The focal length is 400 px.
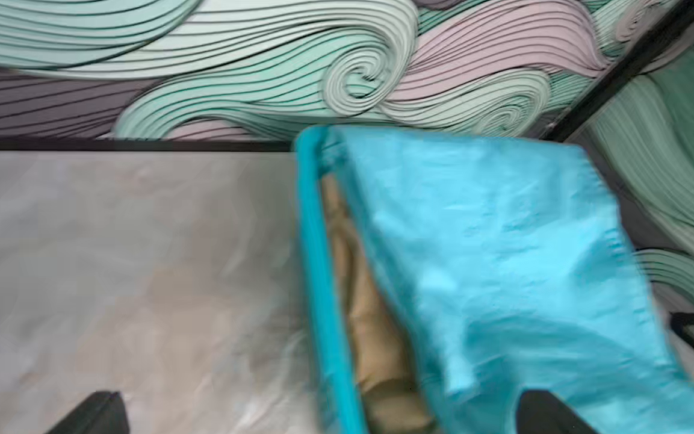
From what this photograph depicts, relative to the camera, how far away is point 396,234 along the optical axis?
1.027 feet

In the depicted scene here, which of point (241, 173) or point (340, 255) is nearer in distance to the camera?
point (340, 255)

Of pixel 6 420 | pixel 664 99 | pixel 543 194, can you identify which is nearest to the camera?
pixel 6 420

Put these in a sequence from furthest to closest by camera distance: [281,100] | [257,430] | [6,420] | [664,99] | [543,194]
[664,99]
[281,100]
[543,194]
[257,430]
[6,420]

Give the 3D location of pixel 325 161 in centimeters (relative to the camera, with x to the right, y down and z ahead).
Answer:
(-1.9, -4.7, 35.3)

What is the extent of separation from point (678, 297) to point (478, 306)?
596mm

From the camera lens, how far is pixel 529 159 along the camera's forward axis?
397 mm

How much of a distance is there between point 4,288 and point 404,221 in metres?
0.301

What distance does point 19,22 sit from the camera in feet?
0.993

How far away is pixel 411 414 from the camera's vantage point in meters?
0.289

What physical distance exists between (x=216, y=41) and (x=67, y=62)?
135 millimetres

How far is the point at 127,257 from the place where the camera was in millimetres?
336

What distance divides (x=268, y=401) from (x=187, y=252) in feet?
0.450

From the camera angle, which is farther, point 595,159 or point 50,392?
point 595,159

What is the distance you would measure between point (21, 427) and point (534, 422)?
300 millimetres

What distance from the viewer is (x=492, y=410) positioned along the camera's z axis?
25.3 cm

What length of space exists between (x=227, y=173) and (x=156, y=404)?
0.720 feet

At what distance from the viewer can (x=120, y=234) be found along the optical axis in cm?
34.4

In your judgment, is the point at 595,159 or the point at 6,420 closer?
the point at 6,420

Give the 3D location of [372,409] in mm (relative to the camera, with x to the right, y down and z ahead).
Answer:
(17, 126, 301)

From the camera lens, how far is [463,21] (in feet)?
1.629

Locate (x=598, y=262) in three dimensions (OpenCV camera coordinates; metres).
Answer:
(0.225, 0.036, 0.385)

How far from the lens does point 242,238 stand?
1.290 feet
